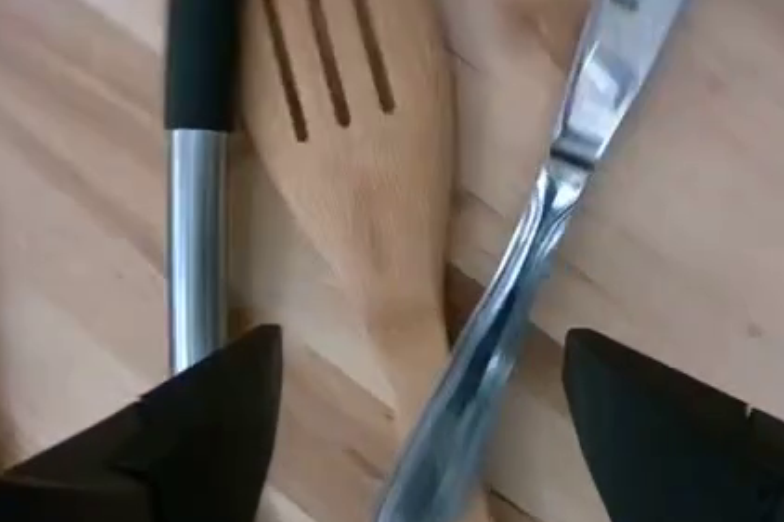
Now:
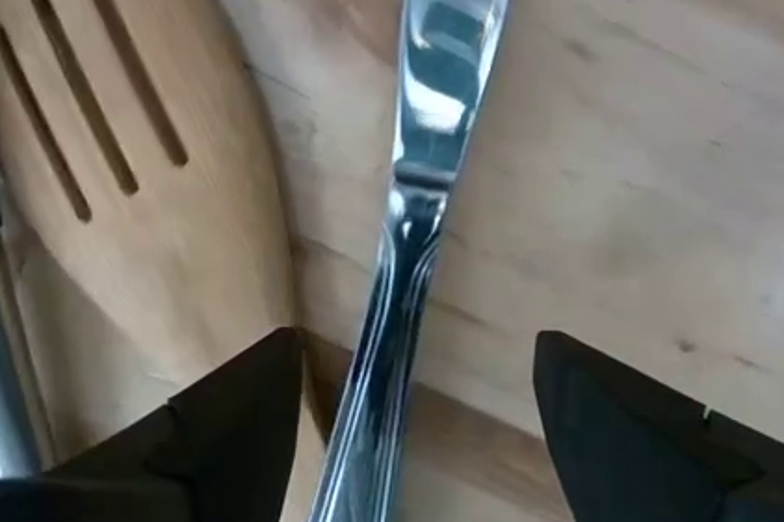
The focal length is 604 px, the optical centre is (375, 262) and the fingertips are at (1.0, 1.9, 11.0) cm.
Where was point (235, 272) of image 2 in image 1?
[409, 203]
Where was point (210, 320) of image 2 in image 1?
[381, 236]
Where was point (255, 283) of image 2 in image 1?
[423, 212]
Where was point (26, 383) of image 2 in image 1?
[223, 263]
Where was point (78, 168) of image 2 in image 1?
[306, 100]
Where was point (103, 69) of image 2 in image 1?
[344, 30]
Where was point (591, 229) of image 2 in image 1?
[695, 221]
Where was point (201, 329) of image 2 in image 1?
[372, 243]
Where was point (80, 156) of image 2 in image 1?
[310, 92]
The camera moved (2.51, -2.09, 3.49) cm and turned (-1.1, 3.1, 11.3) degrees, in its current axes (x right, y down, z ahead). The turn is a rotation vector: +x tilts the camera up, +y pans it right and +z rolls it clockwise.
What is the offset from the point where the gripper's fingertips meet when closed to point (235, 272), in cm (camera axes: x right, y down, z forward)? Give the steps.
In image 1: (409, 203)
Lens distortion: small
Corrected for the turn = (409, 203) rotated by (1.1, -3.1, -11.3) degrees = (363, 189)
Shift in x = 363 − 235 = 128 px
Pixels from centre = 363 − 375 = -12 px
Depth = (focal length × move right − pixels from centre × move ahead) / shift = (604 × 2.51 − (-12) × 3.49) / 128 = (1516.04 − (-41.88)) / 128 = 1557.92 / 128 = 12.2 cm
Right of the camera = (x − centre x) × depth / focal length = (235 − 375) × 12.2 / 604 = -2.8 cm
Down from the camera = (y − centre y) × depth / focal length = (272 − 262) × 12.2 / 604 = 0.2 cm
From the fingertips = (right, down, depth) − fingertips = (-2.8, 0.2, 12.2) − (1.0, 1.9, 11.0) = (-3.8, -1.7, 1.2) cm
If I closed now, would that point be between the fingertips? no
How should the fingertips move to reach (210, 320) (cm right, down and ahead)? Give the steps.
In image 1: (381, 236)
Lens distortion: small
Corrected for the turn = (381, 236) rotated by (1.1, -3.1, -11.3) degrees = (342, 227)
Shift in x = 342 − 210 = 132 px
Pixels from centre = 342 − 375 = -33 px
Depth = (focal length × move right − pixels from centre × move ahead) / shift = (604 × 2.51 − (-33) × 3.49) / 132 = (1516.04 − (-115.17)) / 132 = 1631.21 / 132 = 12.4 cm
Right of the camera = (x − centre x) × depth / focal length = (210 − 375) × 12.4 / 604 = -3.4 cm
Down from the camera = (y − centre y) × depth / focal length = (320 − 262) × 12.4 / 604 = 1.2 cm
From the fingertips = (right, down, depth) − fingertips = (-3.4, 1.2, 12.4) − (1.0, 1.9, 11.0) = (-4.4, -0.7, 1.4) cm
If I closed now, would that point be between the fingertips? no
